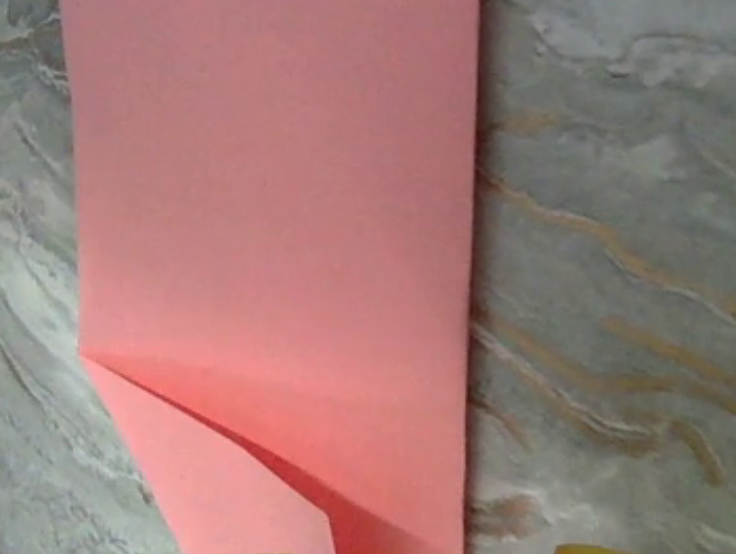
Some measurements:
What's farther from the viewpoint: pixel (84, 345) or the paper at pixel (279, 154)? Pixel (84, 345).
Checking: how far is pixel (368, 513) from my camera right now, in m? ~0.128 m.
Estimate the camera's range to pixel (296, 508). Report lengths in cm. ~13.9 cm.
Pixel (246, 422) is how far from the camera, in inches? ~5.7 in.
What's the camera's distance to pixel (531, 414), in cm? ~10.8 cm.
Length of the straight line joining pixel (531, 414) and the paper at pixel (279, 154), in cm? ~5.7 cm.
